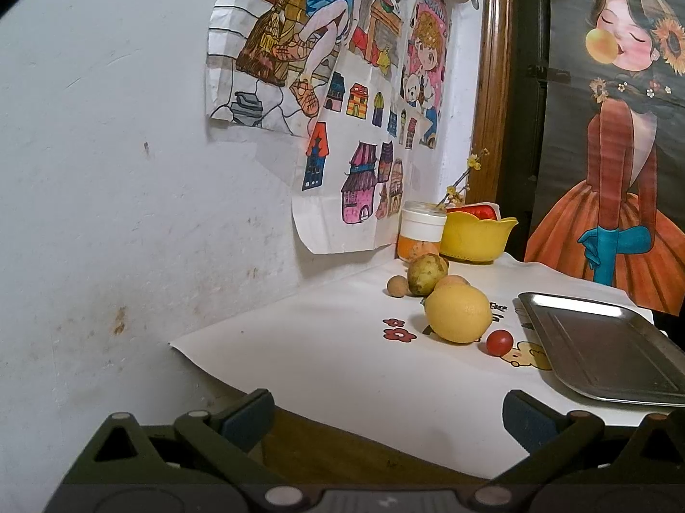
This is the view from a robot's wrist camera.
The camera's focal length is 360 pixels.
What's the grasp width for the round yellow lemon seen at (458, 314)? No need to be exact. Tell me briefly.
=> 59mm wide.
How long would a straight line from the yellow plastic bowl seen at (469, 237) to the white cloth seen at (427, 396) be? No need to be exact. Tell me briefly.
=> roughly 499mm
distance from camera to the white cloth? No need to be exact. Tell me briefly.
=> About 240mm from the camera.
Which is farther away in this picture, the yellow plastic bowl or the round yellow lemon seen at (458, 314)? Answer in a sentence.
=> The yellow plastic bowl lies farther out.
